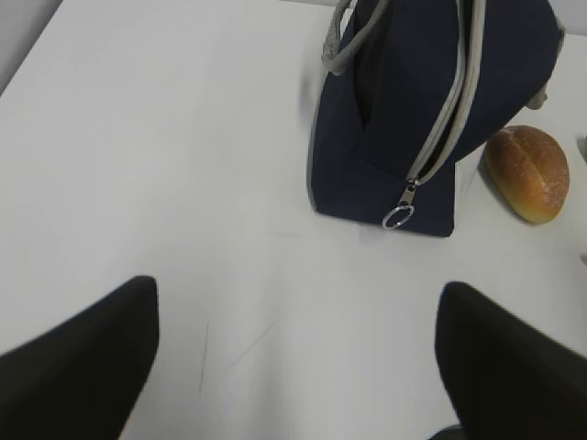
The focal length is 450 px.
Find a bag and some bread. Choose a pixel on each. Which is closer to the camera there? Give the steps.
Bag: pixel (430, 100), depth ≈ 30.0 cm
Bread: pixel (528, 171), depth ≈ 44.0 cm
Compare the depths: 30.0 < 44.0
Answer: bag
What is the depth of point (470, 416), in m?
0.103
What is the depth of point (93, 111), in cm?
49.1
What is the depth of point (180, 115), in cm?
49.9
